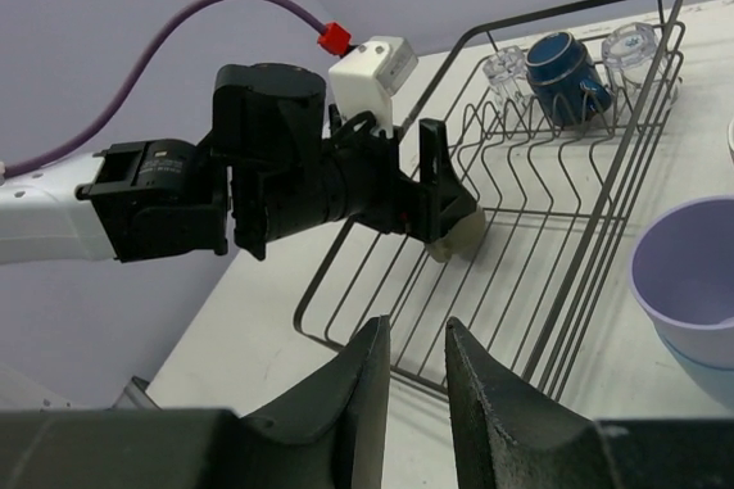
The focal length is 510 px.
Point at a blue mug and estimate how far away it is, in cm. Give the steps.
Pixel: (571, 94)
Edge pixels: (543, 39), (586, 121)
Span in pixels = √((586 - 543)² + (121 - 39)²) = 93 px
Physical span ≈ 9.2 cm
Depth = focal length · physical span / span in pixels = 510 · 9.2 / 93 = 50.5 cm
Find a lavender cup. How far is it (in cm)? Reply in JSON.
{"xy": [720, 267], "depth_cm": 28.5}
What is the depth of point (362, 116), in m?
0.392
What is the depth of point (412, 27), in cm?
88.3
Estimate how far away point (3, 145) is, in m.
0.655
